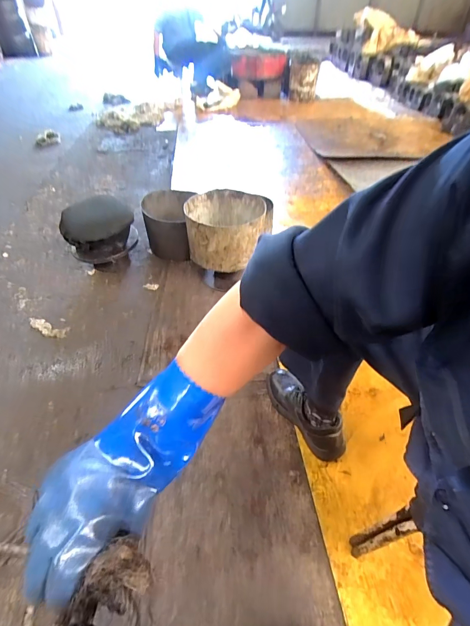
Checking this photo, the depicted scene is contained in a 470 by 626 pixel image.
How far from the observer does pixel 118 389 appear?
0.918 m

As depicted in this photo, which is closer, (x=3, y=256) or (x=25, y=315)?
(x=25, y=315)

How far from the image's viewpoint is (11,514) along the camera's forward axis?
28.54 inches

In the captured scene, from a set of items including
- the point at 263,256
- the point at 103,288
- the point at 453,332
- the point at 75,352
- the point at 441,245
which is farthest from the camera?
the point at 103,288

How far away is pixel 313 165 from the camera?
1.931 meters

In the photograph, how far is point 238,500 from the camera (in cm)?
74.1

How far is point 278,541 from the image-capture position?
69.0cm

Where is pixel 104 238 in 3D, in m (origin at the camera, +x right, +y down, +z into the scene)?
(-0.458, -0.262, 1.183)

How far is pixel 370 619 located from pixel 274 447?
34.4cm

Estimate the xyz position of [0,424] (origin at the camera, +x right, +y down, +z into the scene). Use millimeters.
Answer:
(-613, 293, 885)

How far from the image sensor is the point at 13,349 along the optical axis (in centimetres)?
105.8

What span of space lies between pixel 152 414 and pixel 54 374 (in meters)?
0.807

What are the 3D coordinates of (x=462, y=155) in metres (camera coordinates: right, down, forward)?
(0.128, -0.088, 0.190)

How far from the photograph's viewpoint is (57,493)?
0.318 metres

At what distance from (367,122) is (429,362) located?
2609 millimetres

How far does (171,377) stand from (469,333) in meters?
0.249

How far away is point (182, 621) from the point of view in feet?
1.964

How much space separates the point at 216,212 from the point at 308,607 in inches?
44.42

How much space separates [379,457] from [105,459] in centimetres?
70.2

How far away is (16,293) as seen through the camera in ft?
4.059

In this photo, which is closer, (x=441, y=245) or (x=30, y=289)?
(x=441, y=245)

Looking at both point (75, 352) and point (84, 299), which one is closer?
point (75, 352)

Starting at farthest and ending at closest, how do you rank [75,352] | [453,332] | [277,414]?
[75,352] → [277,414] → [453,332]
